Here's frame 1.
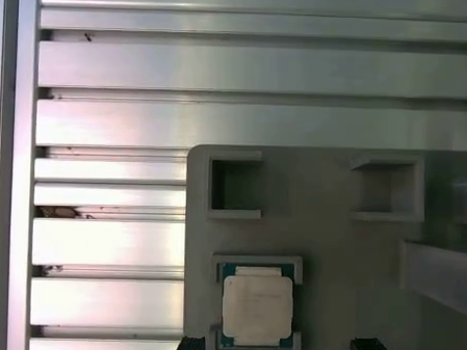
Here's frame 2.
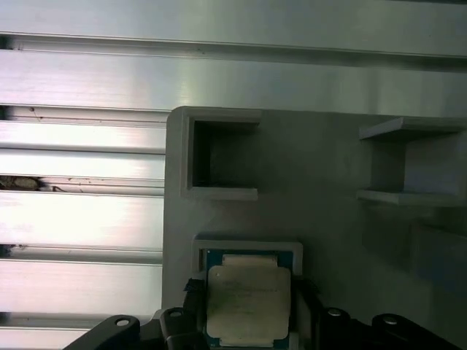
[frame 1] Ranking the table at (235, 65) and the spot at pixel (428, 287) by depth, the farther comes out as the table at (235, 65).
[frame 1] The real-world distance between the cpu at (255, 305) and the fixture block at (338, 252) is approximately 65 millimetres.
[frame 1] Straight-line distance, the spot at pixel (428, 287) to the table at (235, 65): 185 millimetres.
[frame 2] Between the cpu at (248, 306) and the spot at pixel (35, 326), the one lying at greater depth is the spot at pixel (35, 326).
